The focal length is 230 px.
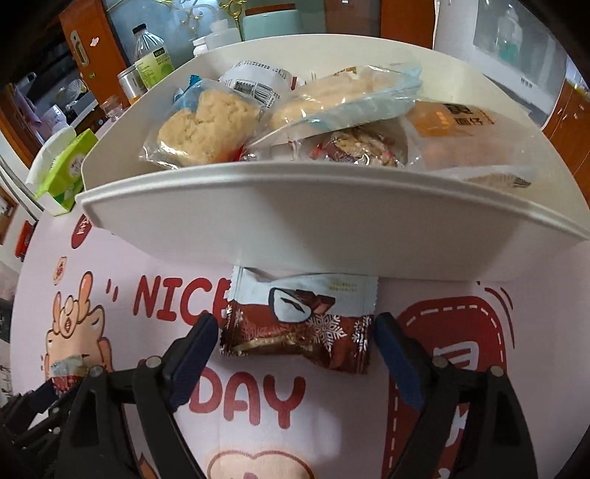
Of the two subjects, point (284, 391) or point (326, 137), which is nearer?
point (284, 391)

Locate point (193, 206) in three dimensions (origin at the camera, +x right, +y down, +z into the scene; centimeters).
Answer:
(-3.5, -1.7, 7.1)

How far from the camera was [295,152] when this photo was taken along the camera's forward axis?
147 millimetres

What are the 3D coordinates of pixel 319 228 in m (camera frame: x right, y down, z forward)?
(0.008, -0.009, 0.078)

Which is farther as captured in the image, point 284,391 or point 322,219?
point 284,391

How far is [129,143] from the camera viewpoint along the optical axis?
0.385ft

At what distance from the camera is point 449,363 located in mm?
66

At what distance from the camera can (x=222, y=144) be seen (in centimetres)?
13.1

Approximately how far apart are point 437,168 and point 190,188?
0.328ft

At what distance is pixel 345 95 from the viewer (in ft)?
0.40

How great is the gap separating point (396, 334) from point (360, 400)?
0.148 ft

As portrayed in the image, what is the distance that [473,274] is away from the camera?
0.341 ft

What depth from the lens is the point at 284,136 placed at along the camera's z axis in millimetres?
139

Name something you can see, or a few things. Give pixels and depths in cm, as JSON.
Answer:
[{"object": "tray", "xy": [295, 220], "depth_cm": 7.5}, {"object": "chocolate packet", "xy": [299, 324], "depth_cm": 10.4}]

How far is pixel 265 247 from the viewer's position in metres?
0.10

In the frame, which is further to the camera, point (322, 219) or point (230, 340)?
point (230, 340)

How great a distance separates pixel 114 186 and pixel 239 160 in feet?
0.32

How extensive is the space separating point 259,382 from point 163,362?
0.06m
